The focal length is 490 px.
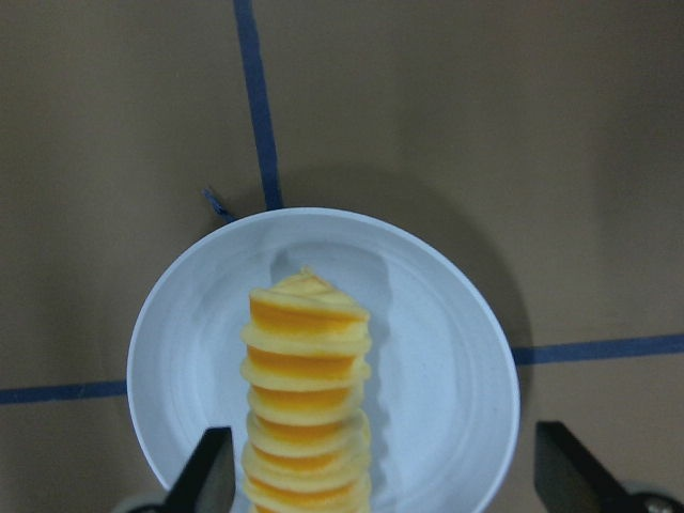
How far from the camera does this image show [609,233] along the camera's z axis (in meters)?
0.236

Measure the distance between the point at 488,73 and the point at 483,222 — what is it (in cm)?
7.0

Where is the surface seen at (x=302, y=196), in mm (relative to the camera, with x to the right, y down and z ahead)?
(-23, -29, 254)

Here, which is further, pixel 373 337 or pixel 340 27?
pixel 373 337

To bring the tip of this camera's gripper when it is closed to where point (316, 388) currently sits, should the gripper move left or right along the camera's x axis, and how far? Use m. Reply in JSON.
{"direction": "left", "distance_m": 0.025}

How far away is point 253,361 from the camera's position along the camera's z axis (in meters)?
0.230

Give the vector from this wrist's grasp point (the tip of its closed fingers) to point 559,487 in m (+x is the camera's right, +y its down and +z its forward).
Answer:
(0.045, 0.002, -0.030)

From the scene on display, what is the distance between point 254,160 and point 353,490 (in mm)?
173

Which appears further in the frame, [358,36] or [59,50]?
[59,50]

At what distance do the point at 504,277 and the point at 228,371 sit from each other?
0.522 feet

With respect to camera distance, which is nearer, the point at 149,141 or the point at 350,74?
the point at 350,74

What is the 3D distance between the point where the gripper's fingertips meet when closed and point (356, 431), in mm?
90

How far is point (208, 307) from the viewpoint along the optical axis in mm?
267

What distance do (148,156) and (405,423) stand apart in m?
0.199

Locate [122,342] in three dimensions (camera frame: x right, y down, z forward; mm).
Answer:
(-132, 52, 288)

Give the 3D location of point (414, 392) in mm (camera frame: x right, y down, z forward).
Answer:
(35, 75, 266)

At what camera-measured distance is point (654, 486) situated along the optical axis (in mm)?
259

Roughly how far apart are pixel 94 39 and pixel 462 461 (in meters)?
0.288

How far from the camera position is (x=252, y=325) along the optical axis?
231 mm

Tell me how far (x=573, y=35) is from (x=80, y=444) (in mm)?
355

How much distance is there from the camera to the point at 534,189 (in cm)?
23.6

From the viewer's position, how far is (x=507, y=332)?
25.4 cm

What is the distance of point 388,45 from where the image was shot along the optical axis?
23.1 cm

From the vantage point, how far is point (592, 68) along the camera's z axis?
22.1cm

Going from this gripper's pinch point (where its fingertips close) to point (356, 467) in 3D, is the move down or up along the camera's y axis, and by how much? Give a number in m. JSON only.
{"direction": "down", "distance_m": 0.047}
